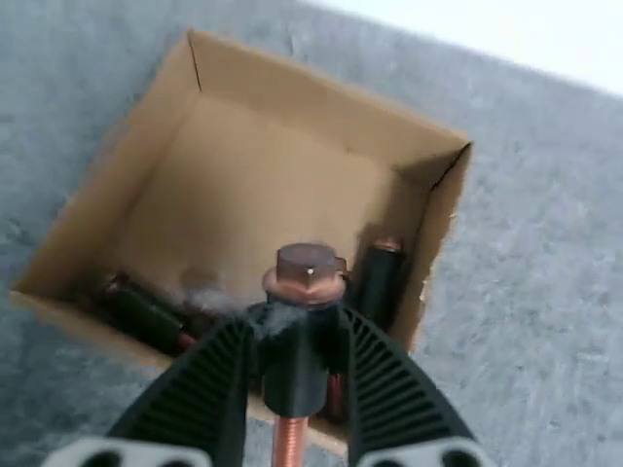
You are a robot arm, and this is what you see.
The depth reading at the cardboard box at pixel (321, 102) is 9 inches.
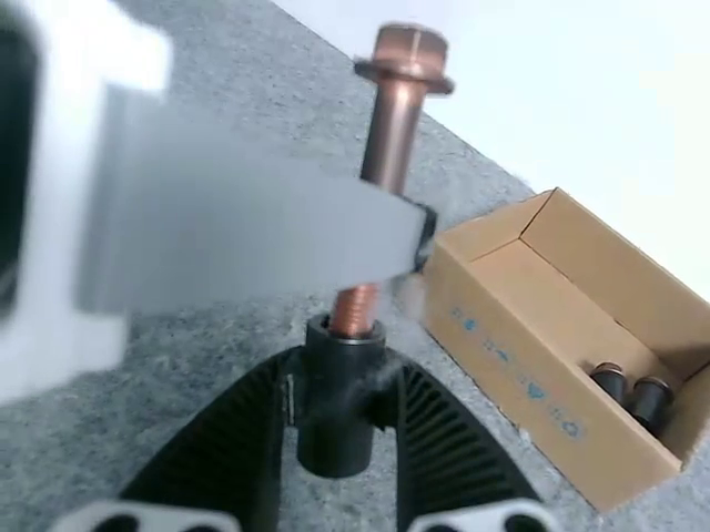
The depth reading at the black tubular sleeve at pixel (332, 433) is 5 inches.
